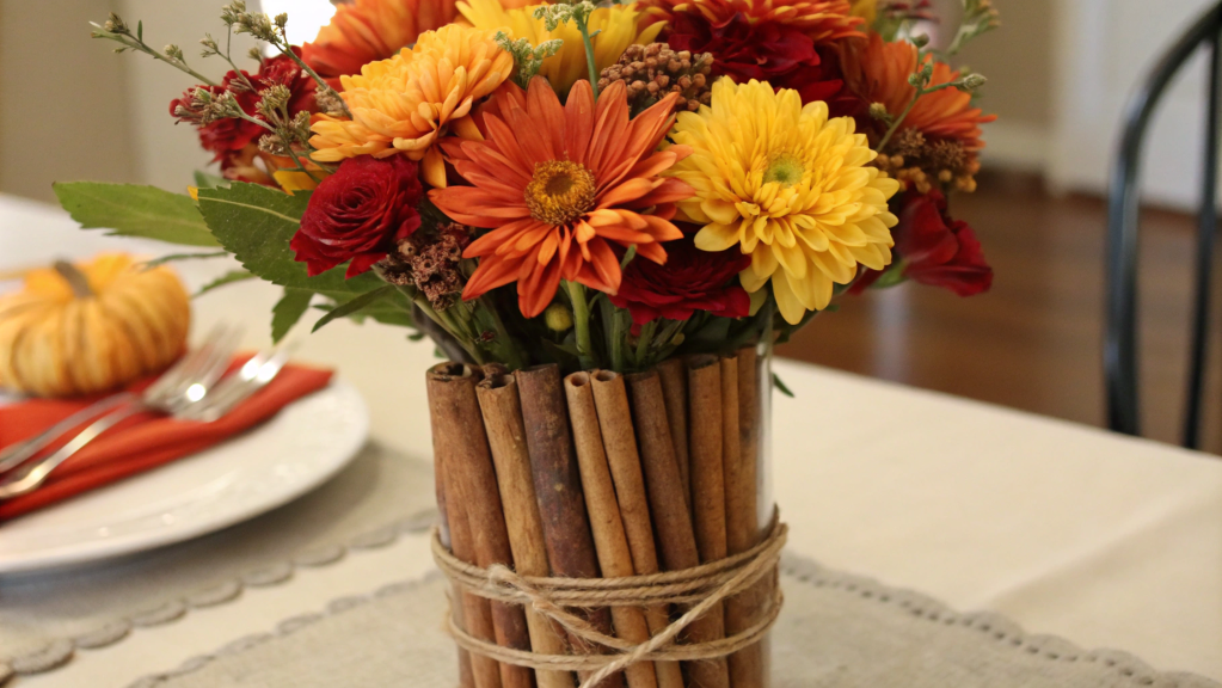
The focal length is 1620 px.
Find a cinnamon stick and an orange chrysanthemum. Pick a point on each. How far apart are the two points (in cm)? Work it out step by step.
Cinnamon stick: pixel (706, 456), depth ≈ 42.6 cm
Orange chrysanthemum: pixel (564, 190), depth ≈ 37.8 cm
Gap across the image ≈ 7.5 cm
Depth gap = 42.6 − 37.8 = 4.8 cm
Straight-line distance = √(gap across the image² + depth gap²) = √(7.5² + 4.8²) = 8.9 cm
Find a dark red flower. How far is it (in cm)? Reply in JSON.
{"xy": [757, 53], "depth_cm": 40.2}
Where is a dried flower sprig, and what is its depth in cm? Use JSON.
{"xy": [140, 45], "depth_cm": 38.5}
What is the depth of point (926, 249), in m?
0.426
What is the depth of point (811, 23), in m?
0.405
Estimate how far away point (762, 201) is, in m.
0.380
